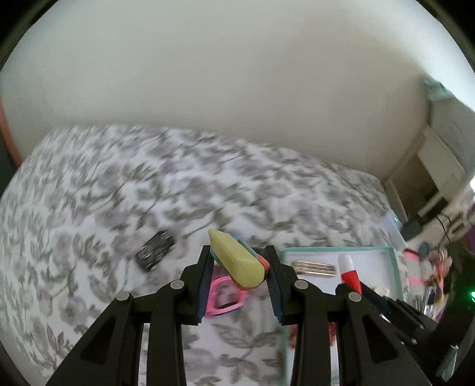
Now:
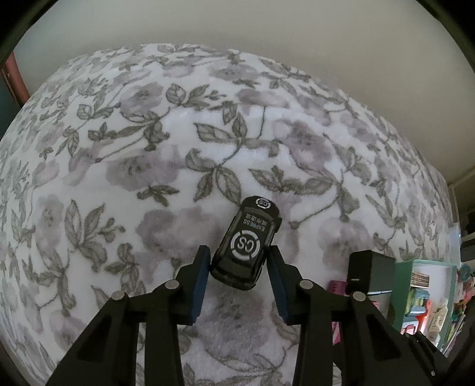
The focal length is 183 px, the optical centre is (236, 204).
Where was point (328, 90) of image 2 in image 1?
[228, 144]
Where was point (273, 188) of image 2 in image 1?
[174, 219]
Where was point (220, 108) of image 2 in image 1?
[150, 178]
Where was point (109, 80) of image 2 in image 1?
[88, 158]
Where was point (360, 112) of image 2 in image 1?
[256, 152]
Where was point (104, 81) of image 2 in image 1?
[84, 159]
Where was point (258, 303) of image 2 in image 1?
[167, 276]
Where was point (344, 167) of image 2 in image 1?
[224, 198]
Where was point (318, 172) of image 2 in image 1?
[203, 205]
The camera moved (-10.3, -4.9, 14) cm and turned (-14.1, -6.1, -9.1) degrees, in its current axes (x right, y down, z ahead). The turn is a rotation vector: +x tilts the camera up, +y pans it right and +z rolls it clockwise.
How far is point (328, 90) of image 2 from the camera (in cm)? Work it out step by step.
In image 1: (228, 144)
Lens distortion: too large to triangulate
Depth ≈ 24.3 cm
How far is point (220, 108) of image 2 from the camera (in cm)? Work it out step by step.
In image 1: (150, 178)
Lens distortion: too large to triangulate
Depth ≈ 18.7 cm
